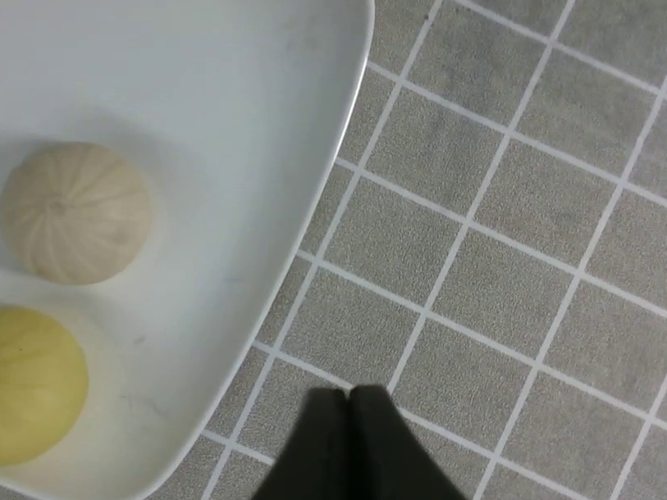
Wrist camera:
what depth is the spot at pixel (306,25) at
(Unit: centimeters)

28.2

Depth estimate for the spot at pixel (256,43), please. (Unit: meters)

0.286

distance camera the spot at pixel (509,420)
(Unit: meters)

0.288

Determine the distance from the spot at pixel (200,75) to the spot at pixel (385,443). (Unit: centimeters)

22.0

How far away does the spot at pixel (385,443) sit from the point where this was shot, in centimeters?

9.5

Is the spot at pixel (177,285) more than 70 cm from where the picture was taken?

No

